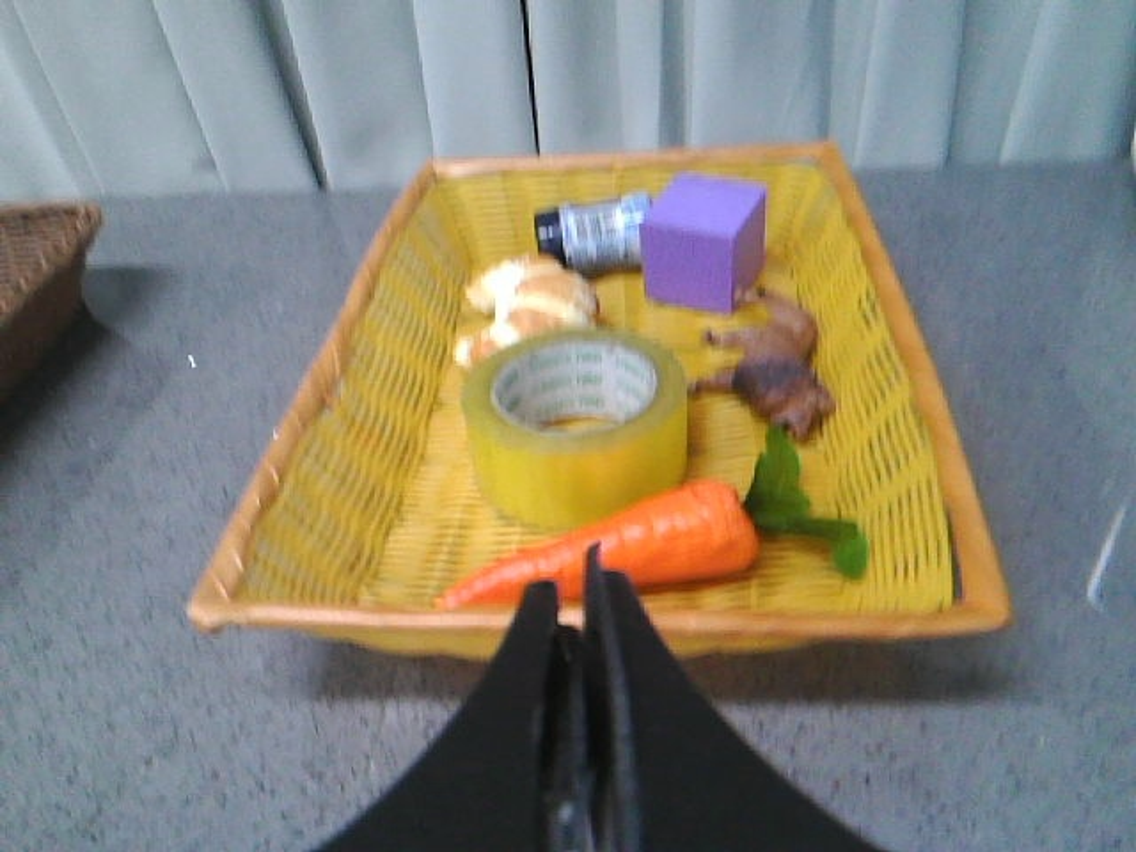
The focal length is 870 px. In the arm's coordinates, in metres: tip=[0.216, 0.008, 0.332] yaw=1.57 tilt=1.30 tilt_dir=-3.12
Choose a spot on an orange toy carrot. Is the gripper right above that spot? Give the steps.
Orange toy carrot: pixel (622, 547)
Going straight down, the gripper lands: below the image
Error right in the image ≈ 0.005 m
Error up in the image ≈ 0.181 m
Image right, in the arm's axes = (cos(yaw), sin(yaw)) = (cos(1.57), sin(1.57)) = (0.001, 1.000)
Image up, in the arm's axes = (-sin(yaw), cos(yaw)) = (-1.000, 0.001)
Move = error right × image right + error up × image up = 0.005 × (0.001, 1.000) + 0.181 × (-1.000, 0.001) = (-0.181, 0.005) m
Target = tip + move = (0.216, 0.008) + (-0.181, 0.005) = (0.035, 0.013) m
Distance to move = √((-0.181)² + 0.005²) = 0.181 m
Lined up (within 0.02 m)? 0.181 ≥ 0.02, so no
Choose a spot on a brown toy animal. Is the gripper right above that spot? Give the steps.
Brown toy animal: pixel (774, 364)
Going straight down, the gripper lands: below the image
Error right in the image ≈ 0.091 m
Error up in the image ≈ 0.302 m
Image right, in the arm's axes = (cos(yaw), sin(yaw)) = (cos(1.57), sin(1.57)) = (0.001, 1.000)
Image up, in the arm's axes = (-sin(yaw), cos(yaw)) = (-1.000, 0.001)
Move = error right × image right + error up × image up = 0.091 × (0.001, 1.000) + 0.302 × (-1.000, 0.001) = (-0.302, 0.091) m
Target = tip + move = (0.216, 0.008) + (-0.302, 0.091) = (-0.086, 0.099) m
Distance to move = √((-0.302)² + 0.091²) = 0.315 m
Lined up (within 0.02 m)? 0.315 ≥ 0.02, so no
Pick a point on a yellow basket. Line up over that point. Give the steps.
Yellow basket: pixel (318, 465)
Going straight down, the gripper lands: below the image
Error right in the image ≈ -0.130 m
Error up in the image ≈ 0.232 m
Image right, in the arm's axes = (cos(yaw), sin(yaw)) = (cos(1.57), sin(1.57)) = (0.001, 1.000)
Image up, in the arm's axes = (-sin(yaw), cos(yaw)) = (-1.000, 0.001)
Move = error right × image right + error up × image up = -0.130 × (0.001, 1.000) + 0.232 × (-1.000, 0.001) = (-0.232, -0.130) m
Target = tip + move = (0.216, 0.008) + (-0.232, -0.130) = (-0.016, -0.122) m
Distance to move = √((-0.232)² + (-0.130)²) = 0.266 m
Lined up before moving (within 0.02 m)? 0.266 ≥ 0.02, so no
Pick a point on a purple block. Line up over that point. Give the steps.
Purple block: pixel (703, 240)
Going straight down, the gripper lands: below the image
Error right in the image ≈ 0.067 m
Error up in the image ≈ 0.390 m
Image right, in the arm's axes = (cos(yaw), sin(yaw)) = (cos(1.57), sin(1.57)) = (0.001, 1.000)
Image up, in the arm's axes = (-sin(yaw), cos(yaw)) = (-1.000, 0.001)
Move = error right × image right + error up × image up = 0.067 × (0.001, 1.000) + 0.390 × (-1.000, 0.001) = (-0.390, 0.067) m
Target = tip + move = (0.216, 0.008) + (-0.390, 0.067) = (-0.174, 0.075) m
Distance to move = √((-0.390)² + 0.067²) = 0.396 m
Lined up before moving (within 0.02 m)? 0.396 ≥ 0.02, so no
